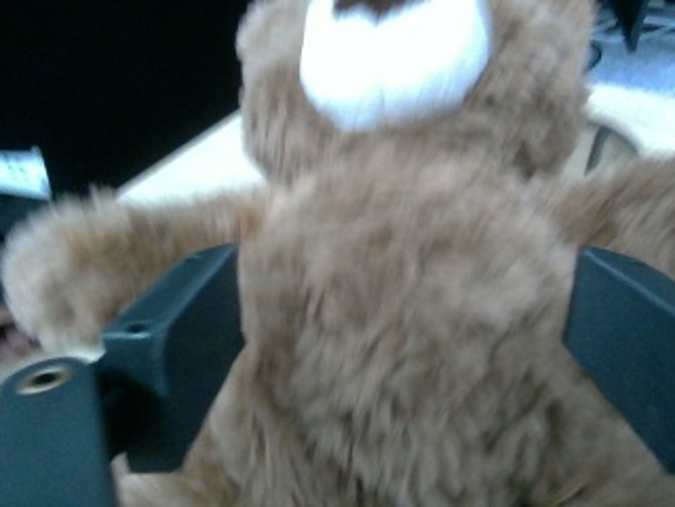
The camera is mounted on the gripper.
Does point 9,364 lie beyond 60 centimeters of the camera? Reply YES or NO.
NO
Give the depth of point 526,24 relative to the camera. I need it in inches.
Depth: 5.8 inches.
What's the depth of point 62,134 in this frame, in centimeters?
That's 117.8 centimeters.
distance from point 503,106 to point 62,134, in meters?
approx 1.294 meters
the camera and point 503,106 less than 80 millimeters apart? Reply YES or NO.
NO
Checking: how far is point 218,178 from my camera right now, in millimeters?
Around 474 millimeters.
